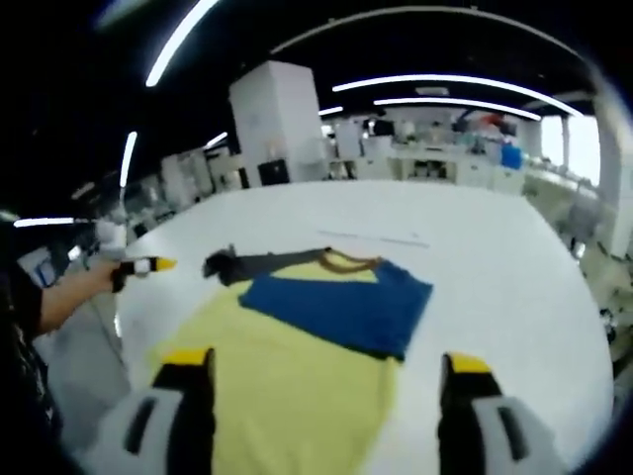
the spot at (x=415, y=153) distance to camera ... 2.06 m.
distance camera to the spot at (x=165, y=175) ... 4.08 m.
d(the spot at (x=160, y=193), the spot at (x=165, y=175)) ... 0.51 m.
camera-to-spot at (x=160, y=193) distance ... 4.07 m.
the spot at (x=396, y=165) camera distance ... 2.37 m.
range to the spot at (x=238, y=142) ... 2.79 m.
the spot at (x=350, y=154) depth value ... 2.27 m.
